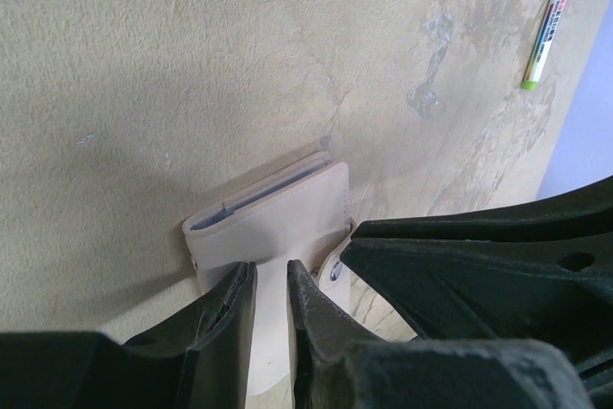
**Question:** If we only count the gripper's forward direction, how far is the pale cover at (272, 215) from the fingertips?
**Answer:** ~16 mm

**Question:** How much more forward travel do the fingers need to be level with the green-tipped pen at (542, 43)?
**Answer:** ~213 mm

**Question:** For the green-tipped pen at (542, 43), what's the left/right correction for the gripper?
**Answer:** Right: 212 mm

